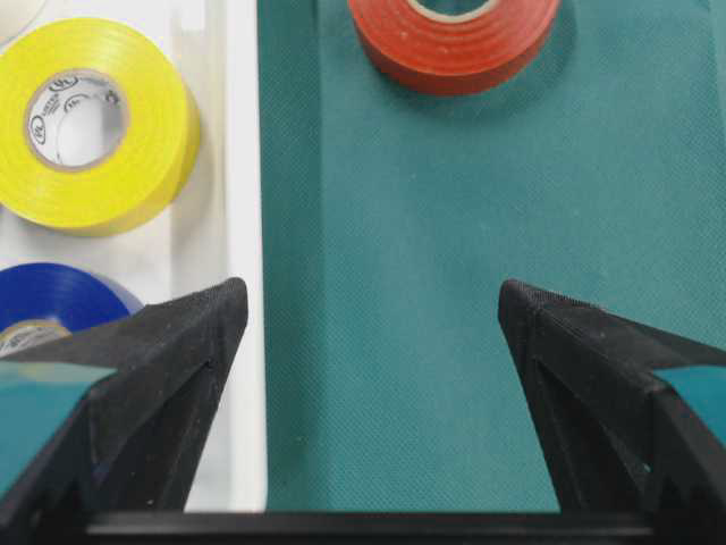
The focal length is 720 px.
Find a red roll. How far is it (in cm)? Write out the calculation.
Location: (454, 41)
Edges: (366, 47), (539, 47)
Apparent size = 539 - 366 = 173 px
Real size ~ 5.8 cm
Distance from the camera = focal length * real size / apparent size = 720 * 5.8 / 173 = 24.1 cm
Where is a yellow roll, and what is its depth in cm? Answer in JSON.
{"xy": [90, 125], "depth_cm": 26.5}
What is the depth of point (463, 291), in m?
0.245
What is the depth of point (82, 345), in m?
0.114
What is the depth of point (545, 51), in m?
0.255
